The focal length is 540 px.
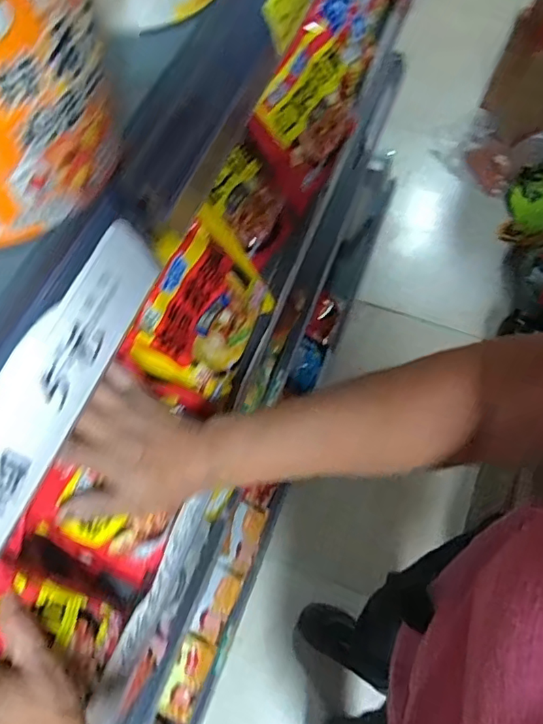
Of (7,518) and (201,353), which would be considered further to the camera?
(201,353)

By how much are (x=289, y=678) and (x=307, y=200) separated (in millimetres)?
1118

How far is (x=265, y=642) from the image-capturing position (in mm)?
1292

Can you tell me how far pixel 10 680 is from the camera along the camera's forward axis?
0.327 metres

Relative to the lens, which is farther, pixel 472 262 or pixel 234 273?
pixel 472 262

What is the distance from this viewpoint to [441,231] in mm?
1935

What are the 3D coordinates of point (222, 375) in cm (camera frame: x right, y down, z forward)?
(-4.9, 1.3, 54.1)

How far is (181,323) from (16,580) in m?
0.242

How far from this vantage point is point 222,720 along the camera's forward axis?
120.0 centimetres

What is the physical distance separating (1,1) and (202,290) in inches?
14.73

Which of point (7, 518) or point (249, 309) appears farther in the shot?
point (249, 309)

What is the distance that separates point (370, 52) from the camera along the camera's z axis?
2.715 ft

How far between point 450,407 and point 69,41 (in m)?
0.295

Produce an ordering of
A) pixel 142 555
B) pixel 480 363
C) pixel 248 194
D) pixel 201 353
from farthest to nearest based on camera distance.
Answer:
pixel 248 194, pixel 201 353, pixel 142 555, pixel 480 363

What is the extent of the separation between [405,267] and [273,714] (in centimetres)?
132.9

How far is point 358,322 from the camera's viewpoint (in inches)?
67.62

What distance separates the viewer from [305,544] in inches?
53.58

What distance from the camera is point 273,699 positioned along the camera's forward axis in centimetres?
123.9

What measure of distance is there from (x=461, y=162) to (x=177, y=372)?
1897mm

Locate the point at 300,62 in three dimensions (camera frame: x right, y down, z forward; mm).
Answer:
(32, -337, 608)

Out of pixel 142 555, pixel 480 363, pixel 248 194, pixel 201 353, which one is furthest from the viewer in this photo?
pixel 248 194

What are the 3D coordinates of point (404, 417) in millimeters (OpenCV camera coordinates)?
(92, 38, 374)

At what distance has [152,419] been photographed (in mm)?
409
